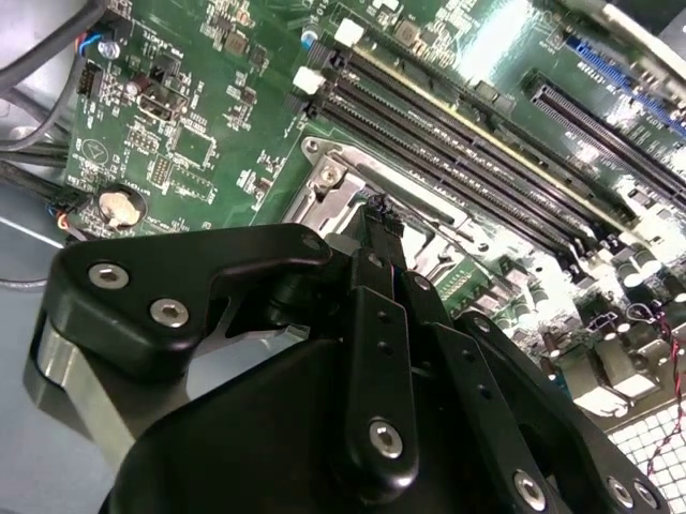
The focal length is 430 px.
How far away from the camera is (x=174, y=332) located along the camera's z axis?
6.8 centimetres

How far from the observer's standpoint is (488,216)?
19.1 centimetres

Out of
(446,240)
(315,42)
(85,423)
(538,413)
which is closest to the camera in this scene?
(85,423)

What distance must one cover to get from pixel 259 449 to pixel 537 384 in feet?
0.231

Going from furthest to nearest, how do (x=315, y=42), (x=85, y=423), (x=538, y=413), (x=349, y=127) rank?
(x=349, y=127), (x=315, y=42), (x=538, y=413), (x=85, y=423)

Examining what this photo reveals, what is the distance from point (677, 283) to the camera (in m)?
0.200

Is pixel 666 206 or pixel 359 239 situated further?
pixel 666 206

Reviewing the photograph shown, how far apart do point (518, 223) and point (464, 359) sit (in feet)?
0.383

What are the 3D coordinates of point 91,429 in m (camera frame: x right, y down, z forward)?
(-0.041, 0.029, 0.069)

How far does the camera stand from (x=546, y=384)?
103 millimetres

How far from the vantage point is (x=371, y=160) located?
18.1 centimetres

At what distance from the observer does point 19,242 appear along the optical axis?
0.704ft

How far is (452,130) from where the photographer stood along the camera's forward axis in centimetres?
16.8

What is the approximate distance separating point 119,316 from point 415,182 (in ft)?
0.475

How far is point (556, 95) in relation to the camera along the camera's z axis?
14.9cm

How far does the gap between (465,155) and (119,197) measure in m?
0.161

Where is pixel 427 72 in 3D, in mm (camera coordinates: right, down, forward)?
(30, -65, 150)

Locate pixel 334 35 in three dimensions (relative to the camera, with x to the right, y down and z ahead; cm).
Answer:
(-0.2, -7.0, 13.5)

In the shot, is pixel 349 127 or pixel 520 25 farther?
pixel 349 127

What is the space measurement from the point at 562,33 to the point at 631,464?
0.136m

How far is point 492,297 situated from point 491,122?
97 mm

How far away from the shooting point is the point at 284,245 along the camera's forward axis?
0.106 meters

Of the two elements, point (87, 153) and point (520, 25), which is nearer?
point (520, 25)
